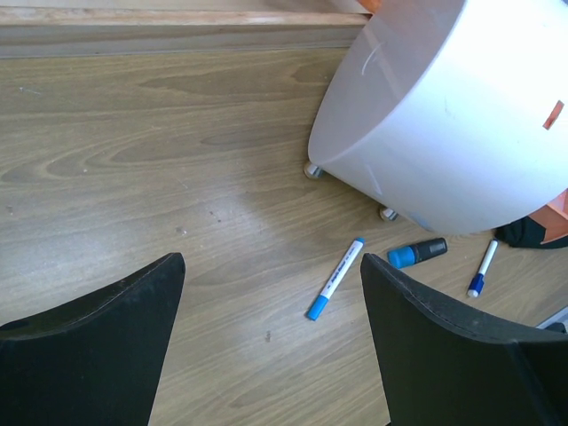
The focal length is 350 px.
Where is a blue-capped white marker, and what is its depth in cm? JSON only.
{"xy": [358, 244], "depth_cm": 44.8}
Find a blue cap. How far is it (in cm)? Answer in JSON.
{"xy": [322, 301], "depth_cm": 41.5}
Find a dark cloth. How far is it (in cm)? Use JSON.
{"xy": [524, 232], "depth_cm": 56.8}
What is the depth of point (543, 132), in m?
0.262
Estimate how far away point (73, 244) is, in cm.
32.6
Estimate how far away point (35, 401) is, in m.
0.065
